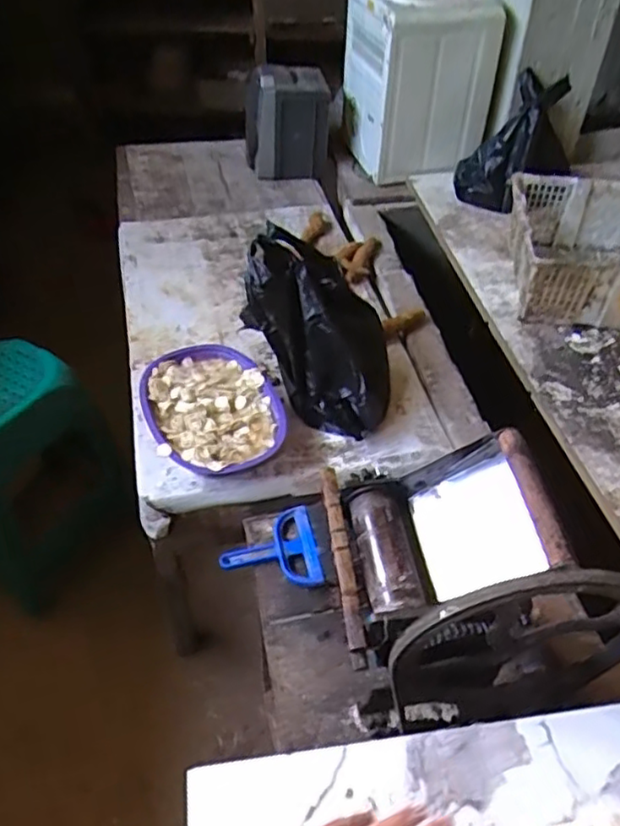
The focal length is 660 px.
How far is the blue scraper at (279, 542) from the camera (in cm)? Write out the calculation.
Endpoints: (219, 560), (321, 560)
Actual span ≈ 15.0 cm
Span in the image = 321 − 219 = 102 px
Depth = focal length × actual span ÷ span in the image = 660 × 15.0 ÷ 102 = 97.1 cm
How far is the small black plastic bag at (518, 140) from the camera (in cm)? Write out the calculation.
Endpoints: (568, 75), (476, 207)
Actual span ≈ 39.3 cm
Span in the image = √((568 − 476)² + (207 − 75)²) = 161 px
Depth = focal length × actual span ÷ span in the image = 660 × 39.3 ÷ 161 = 161.1 cm
